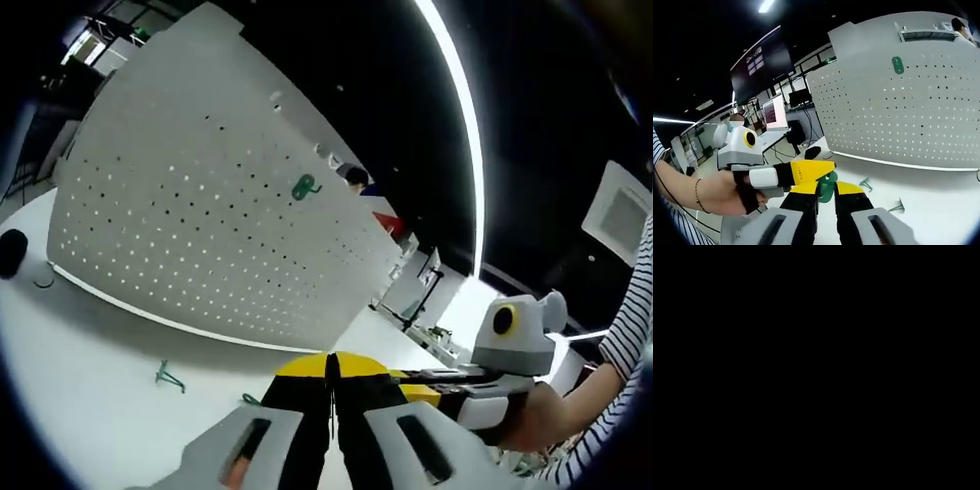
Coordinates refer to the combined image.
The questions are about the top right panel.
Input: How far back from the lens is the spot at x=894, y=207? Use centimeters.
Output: ~17.2 centimeters.
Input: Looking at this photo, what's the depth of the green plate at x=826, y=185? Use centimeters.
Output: ~11.4 centimeters.
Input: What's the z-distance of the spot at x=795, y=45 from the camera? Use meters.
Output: ~2.984 meters.
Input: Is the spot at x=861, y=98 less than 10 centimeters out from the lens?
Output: No.
